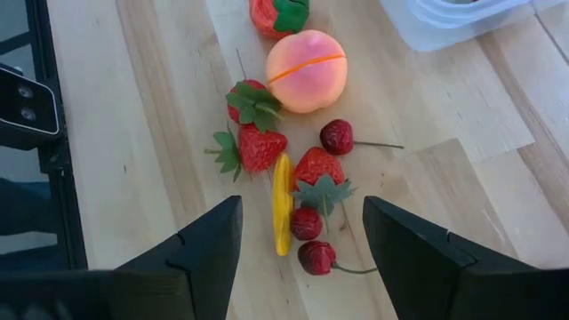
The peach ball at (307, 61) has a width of 5.0 cm.
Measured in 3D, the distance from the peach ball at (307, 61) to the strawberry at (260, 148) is 5.9 cm.
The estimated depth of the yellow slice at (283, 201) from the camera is 18.7 cm.
